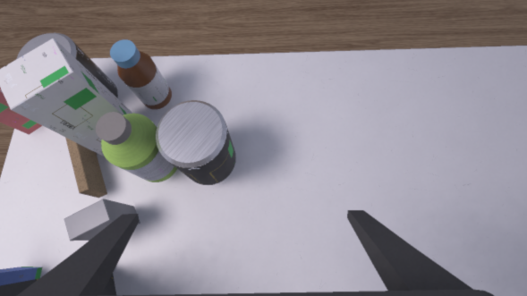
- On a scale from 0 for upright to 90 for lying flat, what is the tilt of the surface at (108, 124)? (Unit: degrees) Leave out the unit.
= 90
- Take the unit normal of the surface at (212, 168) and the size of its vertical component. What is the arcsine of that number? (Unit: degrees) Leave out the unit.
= 0
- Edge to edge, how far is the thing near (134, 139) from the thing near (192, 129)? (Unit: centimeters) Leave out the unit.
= 0.4
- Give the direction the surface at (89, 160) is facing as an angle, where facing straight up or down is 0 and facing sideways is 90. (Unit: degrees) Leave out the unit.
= 90
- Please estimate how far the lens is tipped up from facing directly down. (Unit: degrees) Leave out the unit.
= 17
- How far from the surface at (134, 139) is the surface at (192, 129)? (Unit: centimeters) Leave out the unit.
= 6.1
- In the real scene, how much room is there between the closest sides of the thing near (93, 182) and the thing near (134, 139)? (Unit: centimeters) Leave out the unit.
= 4.7
